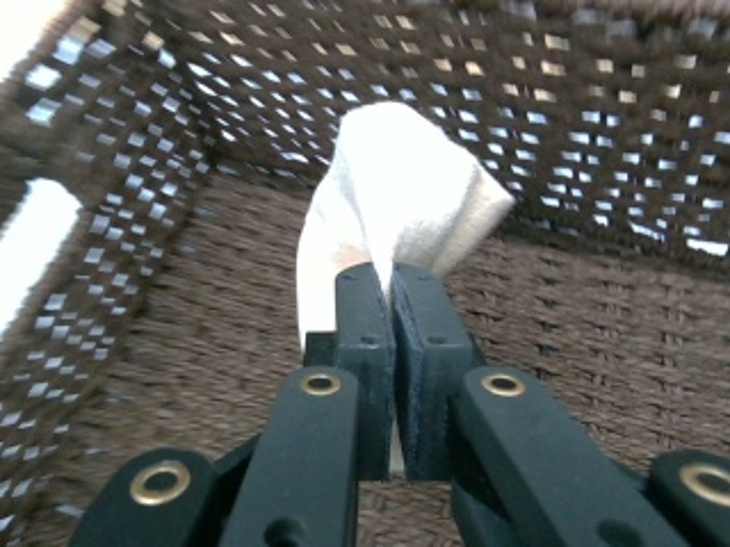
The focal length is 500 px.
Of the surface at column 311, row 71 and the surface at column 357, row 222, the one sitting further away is the surface at column 311, row 71.
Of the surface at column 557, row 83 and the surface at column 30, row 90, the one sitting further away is the surface at column 557, row 83.
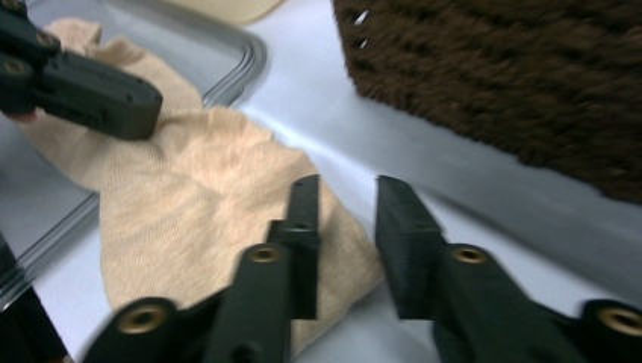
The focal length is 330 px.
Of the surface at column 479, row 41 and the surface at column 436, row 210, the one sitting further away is the surface at column 436, row 210.
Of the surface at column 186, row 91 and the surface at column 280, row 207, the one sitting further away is the surface at column 186, row 91.
